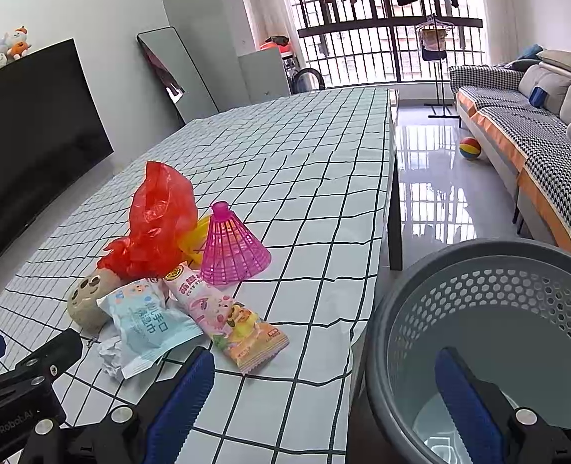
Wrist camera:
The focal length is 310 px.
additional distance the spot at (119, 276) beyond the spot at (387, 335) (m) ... 0.08
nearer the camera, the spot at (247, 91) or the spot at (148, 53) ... spot at (148, 53)
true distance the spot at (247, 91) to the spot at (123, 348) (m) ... 2.44
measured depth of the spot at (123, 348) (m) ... 0.20
